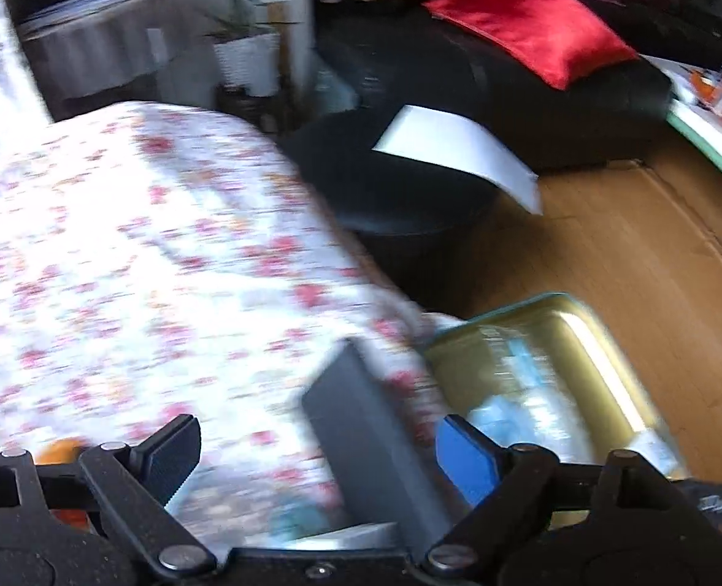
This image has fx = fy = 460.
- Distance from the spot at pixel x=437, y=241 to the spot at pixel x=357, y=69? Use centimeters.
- 43.5 cm
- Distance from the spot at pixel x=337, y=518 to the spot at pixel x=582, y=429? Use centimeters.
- 23.8 cm
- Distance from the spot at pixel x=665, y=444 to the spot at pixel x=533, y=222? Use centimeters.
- 73.8 cm
